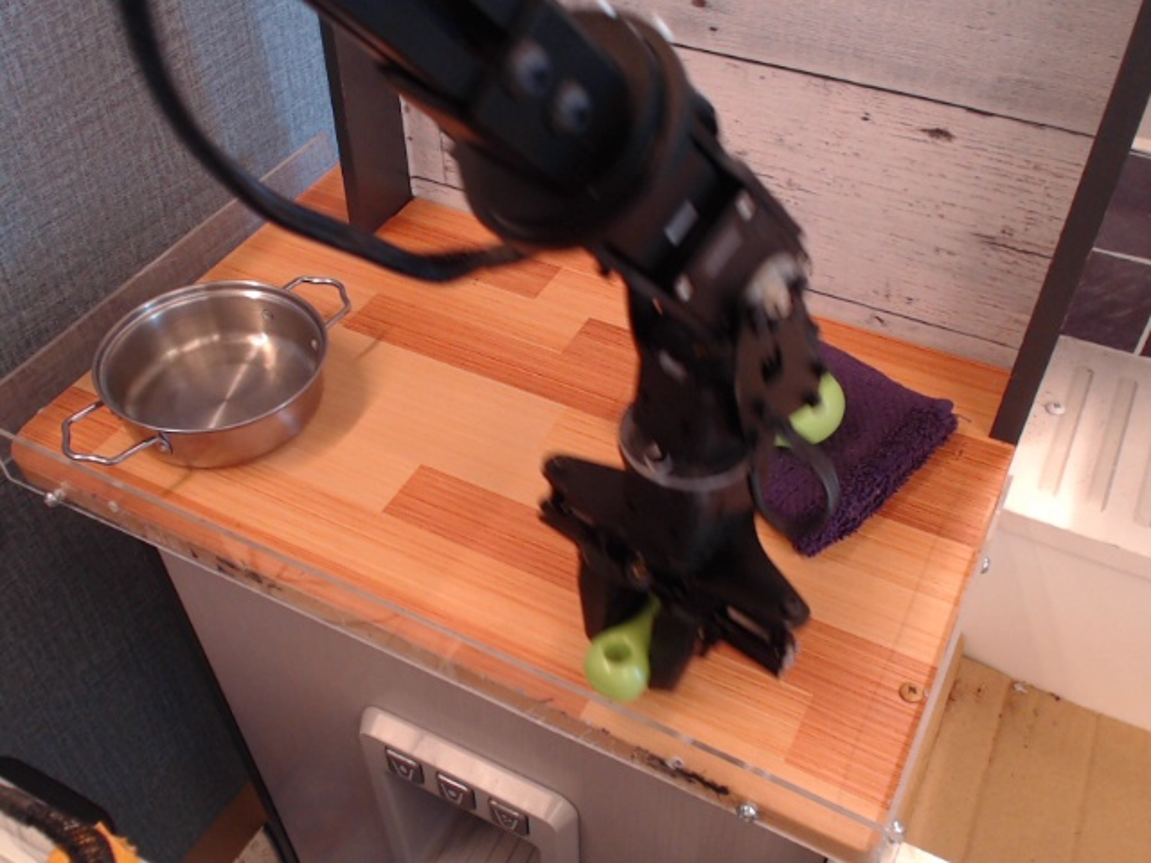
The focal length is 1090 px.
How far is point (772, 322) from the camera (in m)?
0.269
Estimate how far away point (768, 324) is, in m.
0.268
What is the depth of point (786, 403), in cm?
30.2
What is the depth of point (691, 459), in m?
0.306
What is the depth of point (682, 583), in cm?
36.2
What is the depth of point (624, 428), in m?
0.323
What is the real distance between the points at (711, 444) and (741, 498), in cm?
5.0
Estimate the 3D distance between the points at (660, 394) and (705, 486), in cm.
2.9
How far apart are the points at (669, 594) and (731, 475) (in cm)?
6.8
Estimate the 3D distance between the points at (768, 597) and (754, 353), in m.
0.098
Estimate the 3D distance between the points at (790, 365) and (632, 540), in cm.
8.9
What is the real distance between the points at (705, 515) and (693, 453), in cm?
3.0
